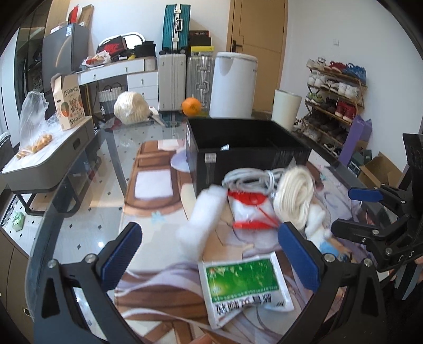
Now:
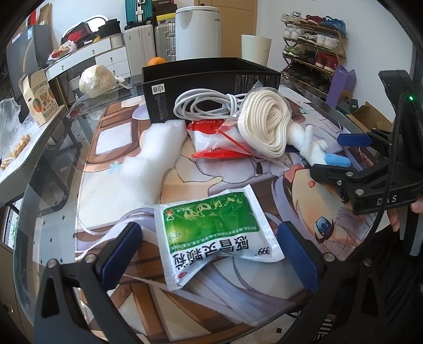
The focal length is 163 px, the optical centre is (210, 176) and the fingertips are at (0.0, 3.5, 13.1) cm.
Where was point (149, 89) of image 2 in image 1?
[202, 156]
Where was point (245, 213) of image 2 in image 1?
[270, 275]
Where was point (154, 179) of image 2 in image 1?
[203, 243]
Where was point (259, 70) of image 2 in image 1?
[294, 145]
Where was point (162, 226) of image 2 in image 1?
[206, 281]
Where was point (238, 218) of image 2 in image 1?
[265, 279]
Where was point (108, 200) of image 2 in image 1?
[152, 249]
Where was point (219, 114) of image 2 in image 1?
[257, 188]
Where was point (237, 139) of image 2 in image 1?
[270, 213]
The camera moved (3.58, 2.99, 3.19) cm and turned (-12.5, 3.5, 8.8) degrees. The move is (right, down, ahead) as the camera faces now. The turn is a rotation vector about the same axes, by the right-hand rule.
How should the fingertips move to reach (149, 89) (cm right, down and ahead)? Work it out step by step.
Match in image 1: (202, 156)
Lens distortion: too large to triangulate
Depth by eye ≈ 13.8 cm
Right of the camera ≈ -6.2 cm
Down from the camera ≈ -8.7 cm
Offset = (right, down, depth) - fingertips = (-6.2, -8.7, 13.8) - (0.0, 3.5, 13.1) = (-6.2, -12.2, 0.7) cm
Is that point where the fingertips would close? no
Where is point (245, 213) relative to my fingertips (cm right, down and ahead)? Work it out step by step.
Match in image 1: (270, 275)
Lens distortion: too large to triangulate
Depth by eye ≈ 11.8 cm
Right of the camera = (x - centre x) · depth / focal length = (245 - 210) · 11.8 / 163 = 2.5 cm
Down from the camera = (y - centre y) · depth / focal length = (213 - 176) · 11.8 / 163 = 2.7 cm
Offset = (right, down, depth) - fingertips = (2.5, 2.7, 11.8) - (0.0, 3.5, 13.1) = (2.5, -0.8, -1.3) cm
Is that point where the fingertips would close? maybe
